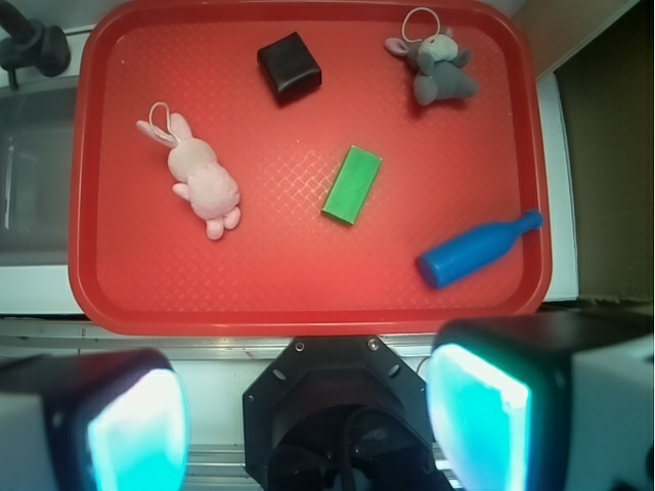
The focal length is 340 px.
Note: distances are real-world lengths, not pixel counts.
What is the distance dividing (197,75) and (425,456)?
34.3 cm

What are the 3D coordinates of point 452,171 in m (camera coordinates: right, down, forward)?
(0.126, -0.070, 0.296)

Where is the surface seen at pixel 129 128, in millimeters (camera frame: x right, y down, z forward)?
(-162, -109, 294)

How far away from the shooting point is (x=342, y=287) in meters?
0.29

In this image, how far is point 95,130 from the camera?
0.947 feet

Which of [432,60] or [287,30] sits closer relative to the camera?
[432,60]

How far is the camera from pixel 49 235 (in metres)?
0.29

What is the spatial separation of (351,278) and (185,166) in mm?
161

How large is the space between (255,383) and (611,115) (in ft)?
1.21

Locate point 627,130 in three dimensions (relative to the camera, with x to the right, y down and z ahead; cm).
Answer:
(25.4, -9.6, 24.2)

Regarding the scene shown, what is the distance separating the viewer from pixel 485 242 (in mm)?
264

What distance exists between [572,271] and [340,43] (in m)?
0.30

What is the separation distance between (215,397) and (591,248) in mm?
356

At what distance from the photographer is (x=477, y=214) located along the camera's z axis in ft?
0.96

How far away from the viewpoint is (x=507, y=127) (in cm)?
30.1

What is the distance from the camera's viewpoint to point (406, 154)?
296 mm

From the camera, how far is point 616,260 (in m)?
0.26

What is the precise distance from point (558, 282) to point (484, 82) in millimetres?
198

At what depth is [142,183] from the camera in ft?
0.95
